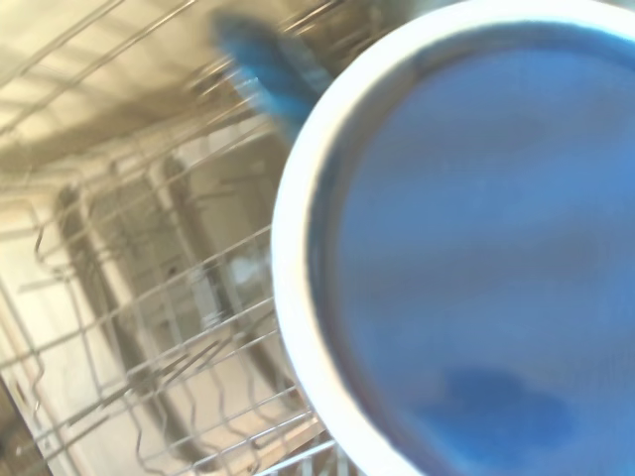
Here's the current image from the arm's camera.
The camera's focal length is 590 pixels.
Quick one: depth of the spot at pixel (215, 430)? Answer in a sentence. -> It's roughly 59.2 cm from the lens.
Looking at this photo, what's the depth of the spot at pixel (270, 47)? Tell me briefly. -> 32.1 cm from the camera.
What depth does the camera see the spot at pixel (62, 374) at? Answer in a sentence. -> Its depth is about 65.4 cm.
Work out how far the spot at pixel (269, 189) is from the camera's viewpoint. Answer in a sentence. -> The camera is 57.7 cm from the spot at pixel (269, 189).
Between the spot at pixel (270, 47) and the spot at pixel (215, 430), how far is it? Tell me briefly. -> About 40.6 cm, straight-line.
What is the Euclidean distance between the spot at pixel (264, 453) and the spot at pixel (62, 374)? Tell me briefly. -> 24.7 cm
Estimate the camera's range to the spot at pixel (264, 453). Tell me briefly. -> Maybe 58.1 cm.
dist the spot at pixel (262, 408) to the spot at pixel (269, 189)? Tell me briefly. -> Estimated: 21.0 cm.
